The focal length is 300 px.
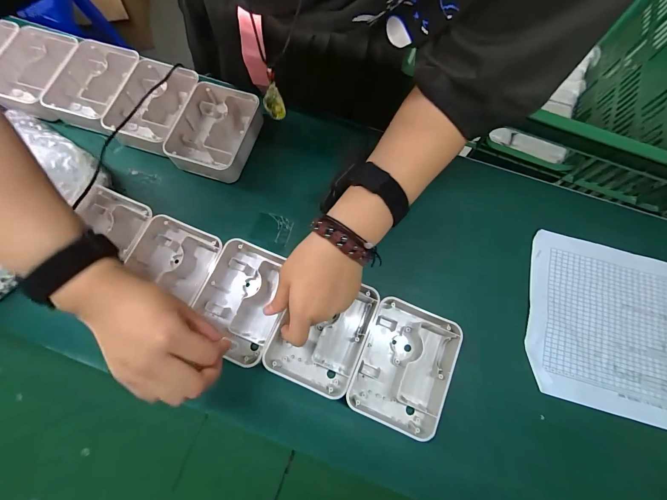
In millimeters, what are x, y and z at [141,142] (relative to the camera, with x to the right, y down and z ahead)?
(-283, -159, 443)

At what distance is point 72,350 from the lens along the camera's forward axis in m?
0.366

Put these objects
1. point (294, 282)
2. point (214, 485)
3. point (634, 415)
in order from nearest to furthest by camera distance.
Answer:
point (294, 282) < point (634, 415) < point (214, 485)

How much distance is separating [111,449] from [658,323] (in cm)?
70.4

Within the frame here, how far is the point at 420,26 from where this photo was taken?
230mm

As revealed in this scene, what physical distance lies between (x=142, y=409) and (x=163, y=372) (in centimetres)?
26.7

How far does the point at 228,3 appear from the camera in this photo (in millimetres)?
329

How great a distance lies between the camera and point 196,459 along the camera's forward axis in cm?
44.0

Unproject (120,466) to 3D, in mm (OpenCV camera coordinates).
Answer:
(-273, 277, 385)

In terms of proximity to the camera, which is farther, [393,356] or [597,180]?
[597,180]

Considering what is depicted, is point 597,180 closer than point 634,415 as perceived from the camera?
No

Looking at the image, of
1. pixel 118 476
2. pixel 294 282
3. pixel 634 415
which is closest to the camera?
pixel 294 282

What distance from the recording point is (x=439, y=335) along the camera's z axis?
1.189ft

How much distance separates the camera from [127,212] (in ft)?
1.317

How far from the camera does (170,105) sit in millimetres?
450

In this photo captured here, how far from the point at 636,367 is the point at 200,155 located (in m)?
0.625

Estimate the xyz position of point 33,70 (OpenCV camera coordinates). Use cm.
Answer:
(-43.8, -26.2, 43.8)

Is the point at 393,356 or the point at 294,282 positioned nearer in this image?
the point at 294,282

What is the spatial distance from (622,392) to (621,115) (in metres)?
0.607

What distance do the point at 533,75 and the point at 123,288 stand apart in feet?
1.171

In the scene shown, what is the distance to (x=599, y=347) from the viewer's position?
0.362 metres

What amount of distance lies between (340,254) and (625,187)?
47.1 cm

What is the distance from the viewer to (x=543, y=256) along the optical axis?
1.313ft
